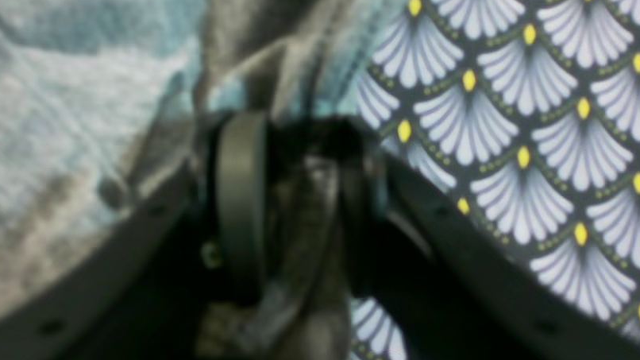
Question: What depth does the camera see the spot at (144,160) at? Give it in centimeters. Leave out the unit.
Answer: 10.6

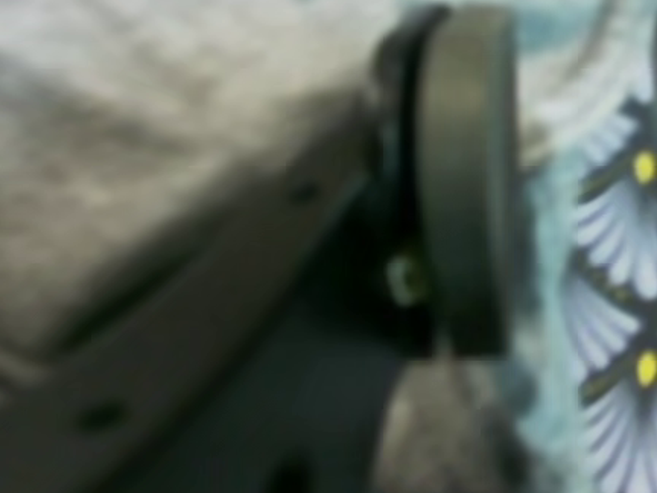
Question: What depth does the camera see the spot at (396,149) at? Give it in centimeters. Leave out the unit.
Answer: 9.0

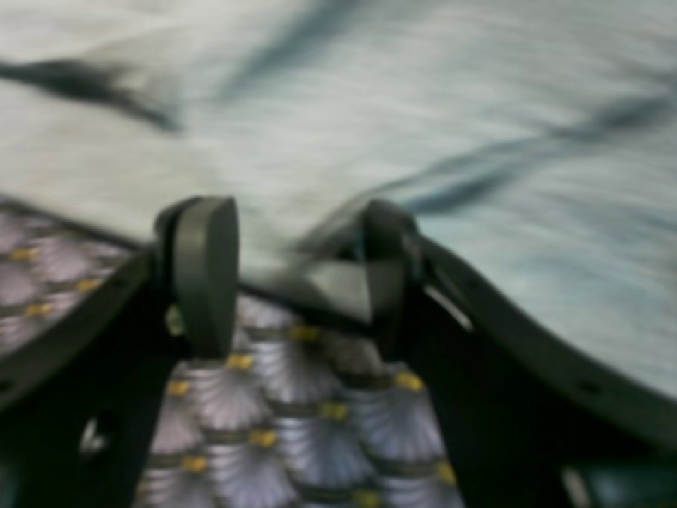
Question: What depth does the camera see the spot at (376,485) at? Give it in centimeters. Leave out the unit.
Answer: 12.9

